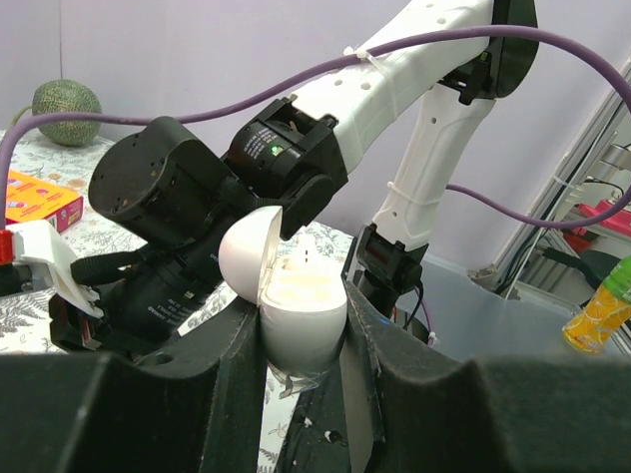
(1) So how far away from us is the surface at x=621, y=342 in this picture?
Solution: 74.3 centimeters.
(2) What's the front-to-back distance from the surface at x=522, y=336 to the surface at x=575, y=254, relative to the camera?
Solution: 35.0 centimeters.
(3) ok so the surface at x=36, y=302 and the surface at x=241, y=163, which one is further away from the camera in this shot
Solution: The surface at x=36, y=302.
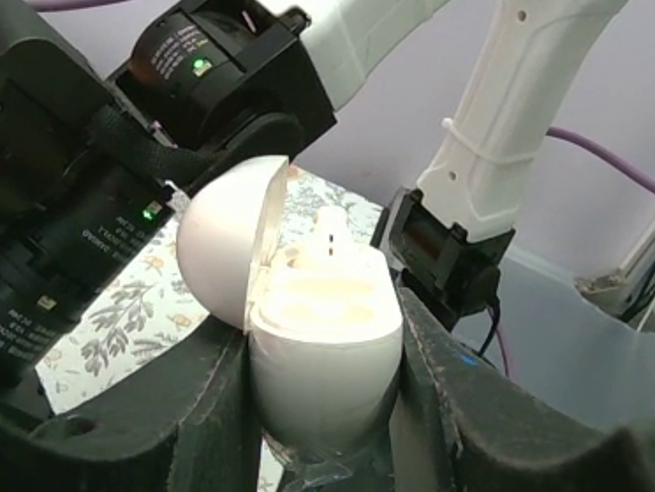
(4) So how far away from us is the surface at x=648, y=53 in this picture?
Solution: 71.3 centimeters.
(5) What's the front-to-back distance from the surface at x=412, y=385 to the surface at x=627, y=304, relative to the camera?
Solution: 71.9 centimeters.
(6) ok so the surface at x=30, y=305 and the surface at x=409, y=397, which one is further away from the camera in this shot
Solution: The surface at x=30, y=305.
